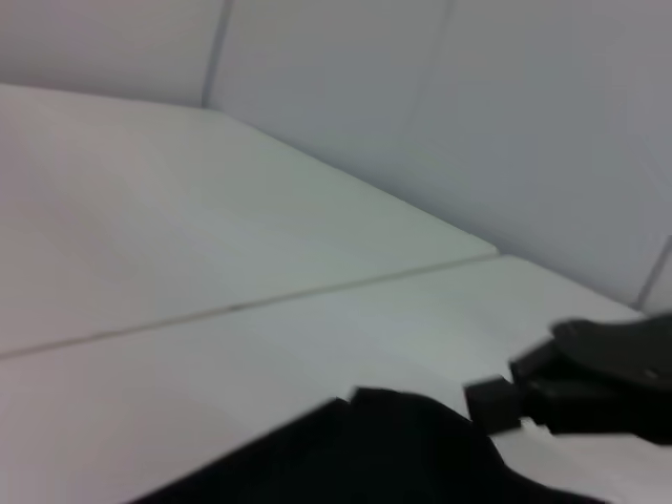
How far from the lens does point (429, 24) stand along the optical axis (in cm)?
87.1

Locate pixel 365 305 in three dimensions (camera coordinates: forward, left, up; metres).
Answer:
(0.532, -0.031, -0.041)

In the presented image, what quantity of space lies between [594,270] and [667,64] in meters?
0.248

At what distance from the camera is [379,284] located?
23.04 inches

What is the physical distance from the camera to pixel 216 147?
0.857m

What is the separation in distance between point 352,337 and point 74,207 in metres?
0.255

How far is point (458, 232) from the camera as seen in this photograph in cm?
83.8

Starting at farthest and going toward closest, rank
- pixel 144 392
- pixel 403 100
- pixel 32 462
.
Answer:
pixel 403 100, pixel 144 392, pixel 32 462

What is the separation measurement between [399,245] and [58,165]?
1.169 ft

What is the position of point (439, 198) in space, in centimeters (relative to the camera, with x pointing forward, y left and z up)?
(89.4, -15.4, 8.0)

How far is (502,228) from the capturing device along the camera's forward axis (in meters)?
0.849

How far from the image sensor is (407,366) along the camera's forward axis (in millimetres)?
452

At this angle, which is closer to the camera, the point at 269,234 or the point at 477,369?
the point at 477,369

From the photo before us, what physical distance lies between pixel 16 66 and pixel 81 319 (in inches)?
24.97

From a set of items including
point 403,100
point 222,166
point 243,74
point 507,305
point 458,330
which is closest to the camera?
point 458,330

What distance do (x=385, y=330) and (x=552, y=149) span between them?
1.408ft

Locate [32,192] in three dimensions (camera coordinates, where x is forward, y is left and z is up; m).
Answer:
(0.530, 0.244, 0.052)

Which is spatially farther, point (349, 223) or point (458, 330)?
point (349, 223)

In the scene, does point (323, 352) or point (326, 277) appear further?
point (326, 277)

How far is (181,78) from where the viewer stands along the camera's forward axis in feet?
3.474

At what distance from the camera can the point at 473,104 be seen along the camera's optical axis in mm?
851

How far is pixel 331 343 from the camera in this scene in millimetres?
450

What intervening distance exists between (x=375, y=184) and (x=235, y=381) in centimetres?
61.3
